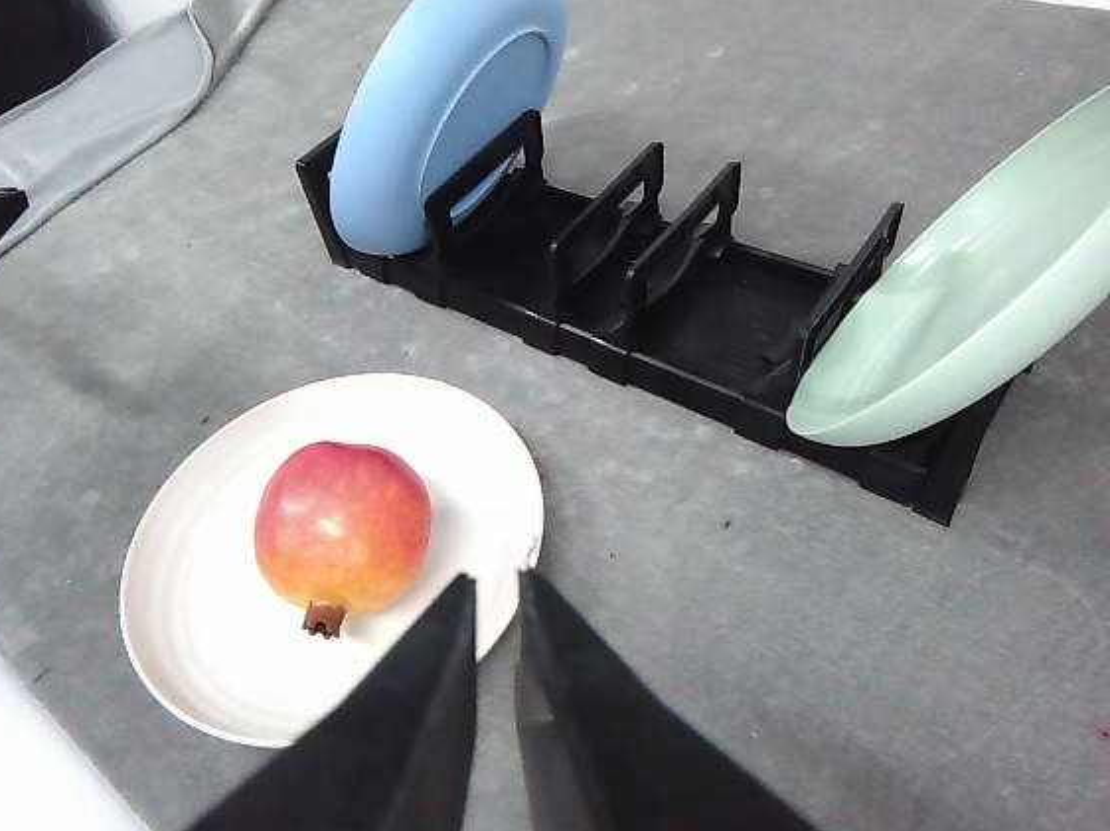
Sharing only one half of the picture, right or left, which half would mostly show the grey cloth located at column 905, row 672?
Answer: right
Suppose a fan blew on the grey cloth located at column 905, row 672 from the side that faces away from the centre of the picture. Which way would it get pushed, right or left?
Answer: left
